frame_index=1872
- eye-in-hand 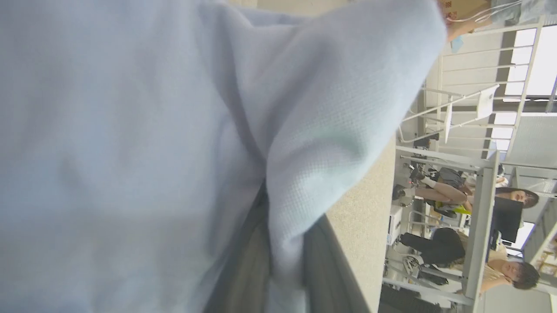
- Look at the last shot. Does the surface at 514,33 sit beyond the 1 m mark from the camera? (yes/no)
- yes
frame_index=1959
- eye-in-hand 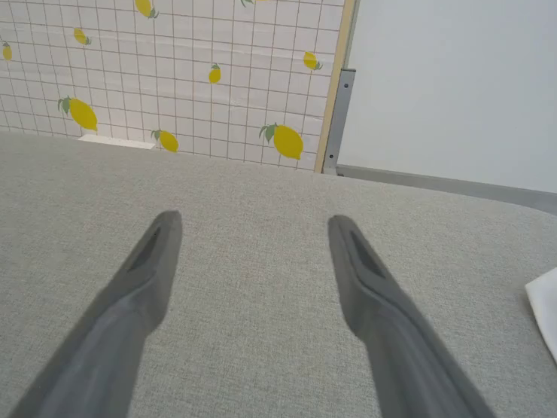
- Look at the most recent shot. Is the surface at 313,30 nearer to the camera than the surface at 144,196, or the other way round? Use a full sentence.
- The nearer to the camera, of the surface at 144,196 and the surface at 313,30, is the surface at 144,196.
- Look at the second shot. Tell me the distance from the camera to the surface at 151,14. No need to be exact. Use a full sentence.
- The depth of the surface at 151,14 is 0.8 m.
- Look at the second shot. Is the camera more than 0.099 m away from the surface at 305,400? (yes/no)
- yes
